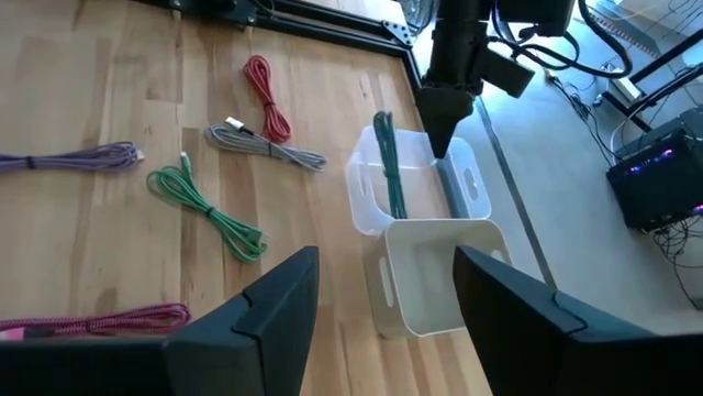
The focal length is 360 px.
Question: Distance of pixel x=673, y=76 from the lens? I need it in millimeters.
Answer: Roughly 2981 mm.

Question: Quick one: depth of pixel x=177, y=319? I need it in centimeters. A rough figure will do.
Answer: Roughly 36 cm.

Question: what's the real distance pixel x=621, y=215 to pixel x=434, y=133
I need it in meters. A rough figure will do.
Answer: Roughly 2.65 m.

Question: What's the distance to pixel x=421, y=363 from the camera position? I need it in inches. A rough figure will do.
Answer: Roughly 18 in.

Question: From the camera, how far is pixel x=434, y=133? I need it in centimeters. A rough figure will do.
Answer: Roughly 43 cm.

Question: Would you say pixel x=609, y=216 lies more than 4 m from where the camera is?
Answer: No.

